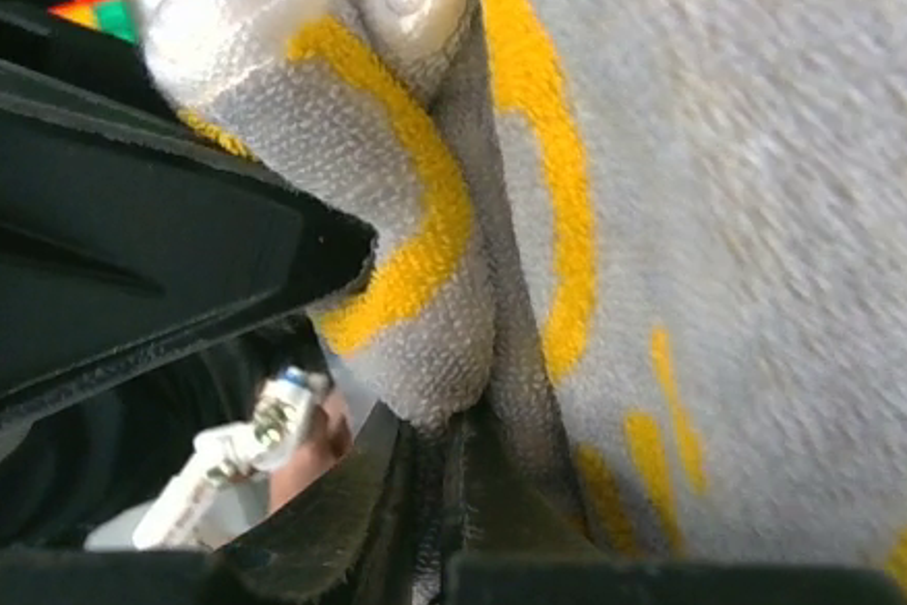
1. sideways move needed to align with the towel @ 713,112?
28 millimetres to the right
